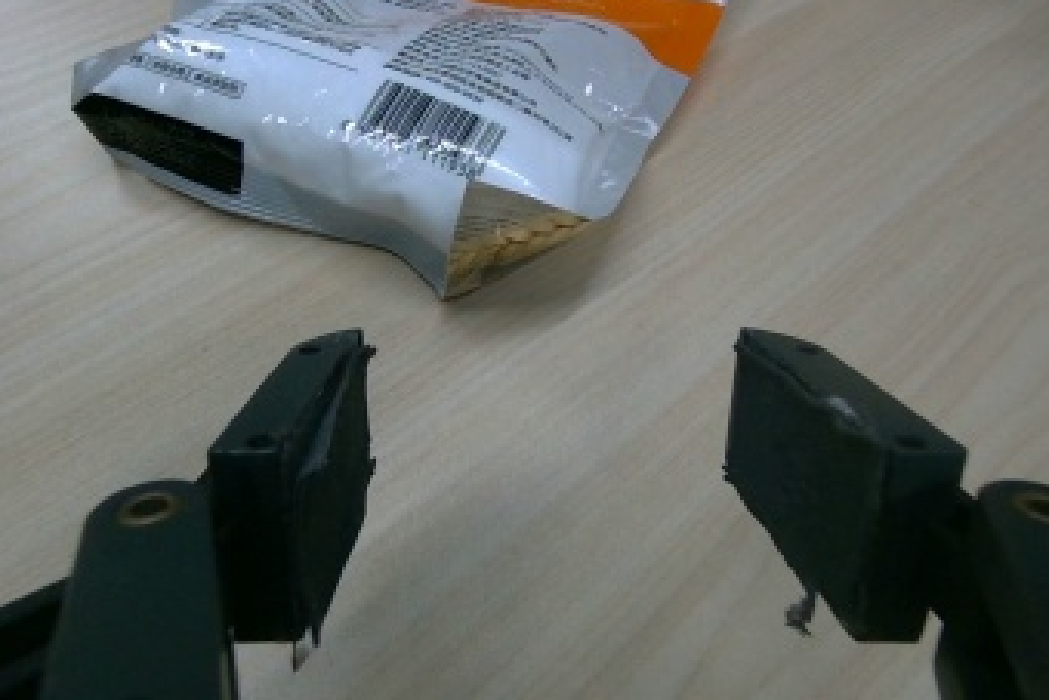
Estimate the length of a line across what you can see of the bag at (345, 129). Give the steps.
Real size ≈ 15.1 cm
Opposite edges: (87, 129), (661, 129)
Size in the image = 661 - 87 = 574 px
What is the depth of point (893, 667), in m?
0.122
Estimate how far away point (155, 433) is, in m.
0.137
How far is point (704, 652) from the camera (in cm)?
12.2
